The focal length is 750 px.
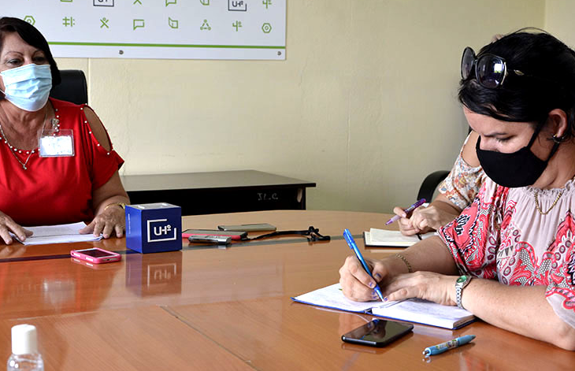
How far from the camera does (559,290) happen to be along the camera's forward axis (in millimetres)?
1338

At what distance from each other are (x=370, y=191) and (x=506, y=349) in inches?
126

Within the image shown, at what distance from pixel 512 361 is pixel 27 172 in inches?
71.9

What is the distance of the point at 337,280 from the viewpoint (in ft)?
5.87

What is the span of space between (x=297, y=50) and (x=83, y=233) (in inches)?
85.3

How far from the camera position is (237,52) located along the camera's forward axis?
13.1 feet

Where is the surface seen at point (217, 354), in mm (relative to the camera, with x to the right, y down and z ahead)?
(-116, 277, 1229)

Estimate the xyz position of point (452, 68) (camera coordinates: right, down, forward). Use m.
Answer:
(0.99, -0.71, 4.57)

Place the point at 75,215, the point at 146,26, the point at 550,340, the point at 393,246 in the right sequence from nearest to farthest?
the point at 550,340 → the point at 393,246 → the point at 75,215 → the point at 146,26

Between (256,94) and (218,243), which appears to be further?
(256,94)

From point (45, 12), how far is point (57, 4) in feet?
0.24

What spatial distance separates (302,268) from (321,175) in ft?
8.10

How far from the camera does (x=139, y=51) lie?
379 cm

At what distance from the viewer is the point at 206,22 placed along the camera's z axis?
12.8 feet

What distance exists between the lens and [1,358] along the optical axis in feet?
3.88

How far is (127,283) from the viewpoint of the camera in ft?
5.64

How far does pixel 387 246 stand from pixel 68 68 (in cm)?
214

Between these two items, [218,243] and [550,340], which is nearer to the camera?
[550,340]

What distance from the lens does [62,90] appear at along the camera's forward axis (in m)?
2.95

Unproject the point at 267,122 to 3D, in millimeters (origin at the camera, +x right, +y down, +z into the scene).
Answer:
(-111, -347, 4134)

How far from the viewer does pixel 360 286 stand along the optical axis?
1563 millimetres

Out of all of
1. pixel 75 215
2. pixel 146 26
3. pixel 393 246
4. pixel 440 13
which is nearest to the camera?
pixel 393 246

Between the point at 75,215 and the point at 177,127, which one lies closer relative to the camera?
the point at 75,215
